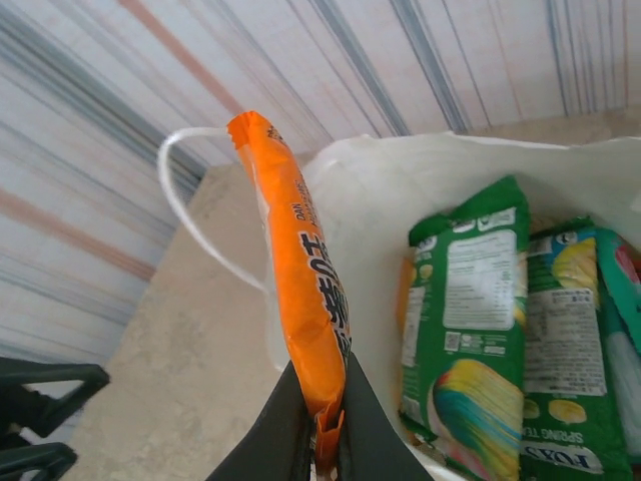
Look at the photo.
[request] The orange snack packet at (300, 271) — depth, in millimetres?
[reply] I'd estimate 83 millimetres.
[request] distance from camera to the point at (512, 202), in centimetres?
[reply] Roughly 23.2 centimetres from the viewpoint.
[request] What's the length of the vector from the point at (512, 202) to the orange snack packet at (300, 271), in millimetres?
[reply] About 192 millimetres apart.
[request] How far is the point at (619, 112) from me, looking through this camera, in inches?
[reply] About 16.7 inches.
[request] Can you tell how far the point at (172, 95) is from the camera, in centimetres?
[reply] Maybe 70.6 centimetres.
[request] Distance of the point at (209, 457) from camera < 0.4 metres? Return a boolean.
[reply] False
